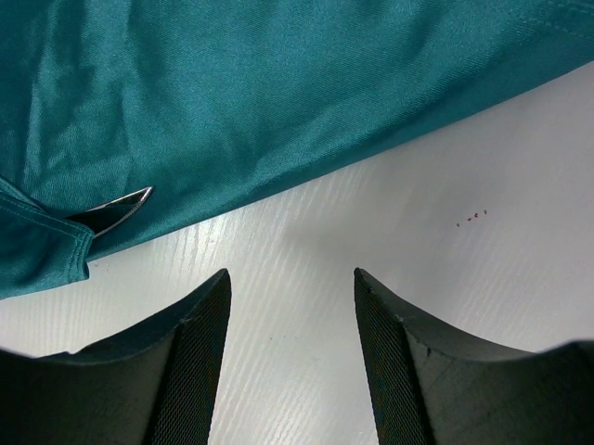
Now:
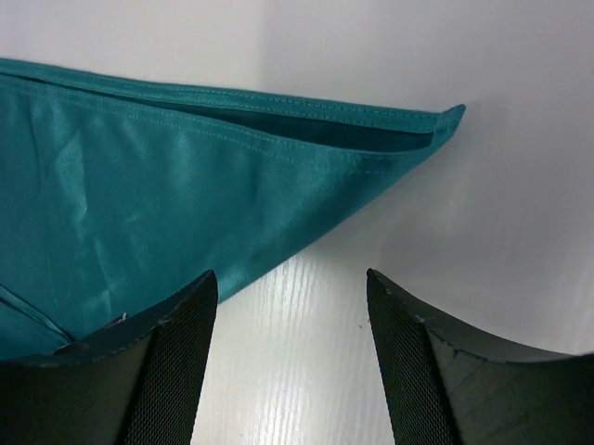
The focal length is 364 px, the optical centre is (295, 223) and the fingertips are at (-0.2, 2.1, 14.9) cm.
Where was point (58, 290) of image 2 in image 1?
[42, 148]
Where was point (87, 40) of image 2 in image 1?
out of view
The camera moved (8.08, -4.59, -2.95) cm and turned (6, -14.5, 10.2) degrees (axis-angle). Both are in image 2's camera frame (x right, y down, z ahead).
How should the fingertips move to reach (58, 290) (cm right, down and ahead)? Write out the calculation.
In image 1: (42, 148)
Lens distortion: small
Without the rotation = (42, 148) rotated by (-6, 14.5, -10.2) degrees = (157, 226)
Shift in x = 157 - 58 = 99 px
Pixels from centre = 157 - 295 = -138 px
Depth = (focal length * move right - pixels from centre * move ahead) / shift = (364 * 8.08 - (-138) * (-2.95)) / 99 = (2941.12 - 407.1) / 99 = 2534.02 / 99 = 25.6 cm
Right of the camera ~ -16.9 cm
Down from the camera ~ 4.8 cm
Offset = (right, down, depth) - fingertips = (-16.9, 4.8, 25.6) - (-0.2, 2.1, 14.9) = (-16.7, 2.7, 10.7) cm
Is that point where the fingertips would close? no
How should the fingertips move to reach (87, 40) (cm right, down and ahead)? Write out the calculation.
In image 1: out of view, so can't triangulate
Depth ~ 18.6 cm
Right of the camera ~ -10.8 cm
Down from the camera ~ -9.5 cm
Offset = (right, down, depth) - fingertips = (-10.8, -9.5, 18.6) - (-0.2, 2.1, 14.9) = (-10.6, -11.6, 3.7) cm
Is that point where the fingertips would close? no
